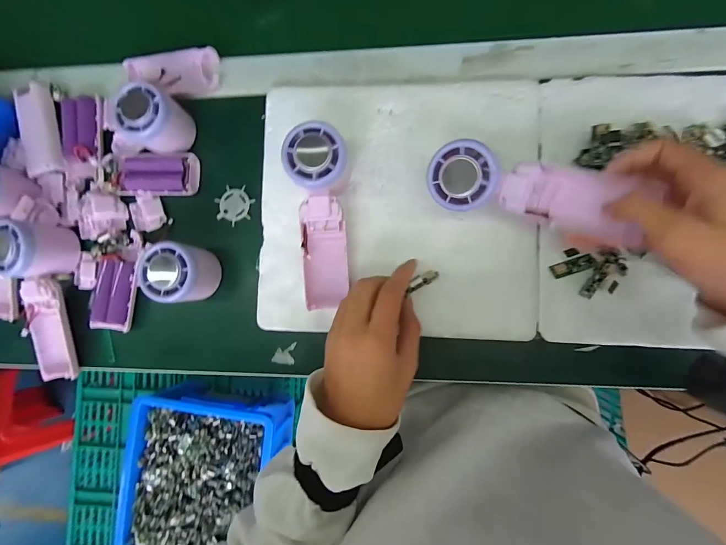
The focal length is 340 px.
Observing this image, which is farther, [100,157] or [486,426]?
[100,157]

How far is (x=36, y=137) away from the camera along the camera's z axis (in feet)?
1.226

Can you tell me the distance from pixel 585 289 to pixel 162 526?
2.428 feet

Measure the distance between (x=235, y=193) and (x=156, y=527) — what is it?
61.0 cm

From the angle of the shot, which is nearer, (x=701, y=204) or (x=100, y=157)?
(x=701, y=204)

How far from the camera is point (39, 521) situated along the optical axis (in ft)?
3.942

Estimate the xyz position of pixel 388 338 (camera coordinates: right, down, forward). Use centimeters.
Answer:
(2.0, 5.2, 26.8)

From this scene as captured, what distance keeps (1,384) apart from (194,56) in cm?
82.4

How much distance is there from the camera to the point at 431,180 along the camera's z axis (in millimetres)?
283

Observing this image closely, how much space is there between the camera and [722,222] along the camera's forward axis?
0.657 feet

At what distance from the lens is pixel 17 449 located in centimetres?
77.1

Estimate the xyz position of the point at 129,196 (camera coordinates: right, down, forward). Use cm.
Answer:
(-25.0, -8.1, 36.3)

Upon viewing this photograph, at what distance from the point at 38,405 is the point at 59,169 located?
1.134 metres

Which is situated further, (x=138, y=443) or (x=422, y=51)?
(x=138, y=443)

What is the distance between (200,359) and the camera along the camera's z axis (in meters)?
0.390

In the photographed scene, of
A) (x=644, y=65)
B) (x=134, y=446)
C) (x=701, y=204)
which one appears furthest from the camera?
(x=134, y=446)

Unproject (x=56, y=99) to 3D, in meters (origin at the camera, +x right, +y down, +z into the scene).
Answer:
(-0.337, -0.190, 0.373)

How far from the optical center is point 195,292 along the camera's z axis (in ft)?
1.067

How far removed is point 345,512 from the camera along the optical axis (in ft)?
0.960

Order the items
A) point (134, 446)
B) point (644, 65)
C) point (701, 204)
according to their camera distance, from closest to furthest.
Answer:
point (701, 204) → point (644, 65) → point (134, 446)

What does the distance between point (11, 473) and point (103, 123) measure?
4.667 ft

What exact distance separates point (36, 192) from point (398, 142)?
38.5 centimetres

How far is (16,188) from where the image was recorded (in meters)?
0.346
